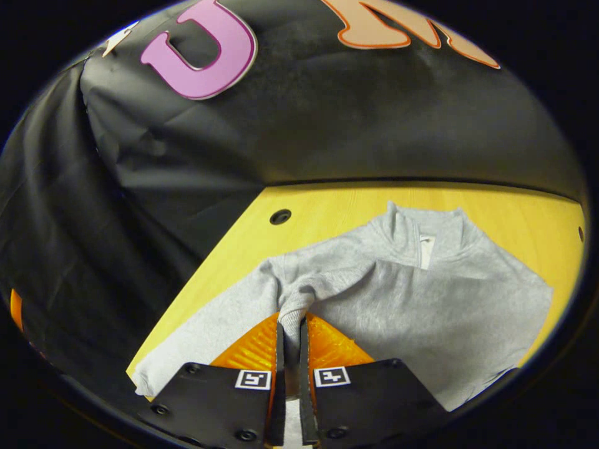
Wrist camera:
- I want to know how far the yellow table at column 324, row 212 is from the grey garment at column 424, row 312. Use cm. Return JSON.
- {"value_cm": 31.8}
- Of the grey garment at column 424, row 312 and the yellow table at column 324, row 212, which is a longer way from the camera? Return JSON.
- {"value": "yellow table"}
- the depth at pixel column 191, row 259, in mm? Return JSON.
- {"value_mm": 714}
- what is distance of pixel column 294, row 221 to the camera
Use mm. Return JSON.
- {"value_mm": 463}
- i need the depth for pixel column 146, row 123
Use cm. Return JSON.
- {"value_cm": 34.7}
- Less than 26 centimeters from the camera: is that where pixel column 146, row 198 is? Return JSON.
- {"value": false}
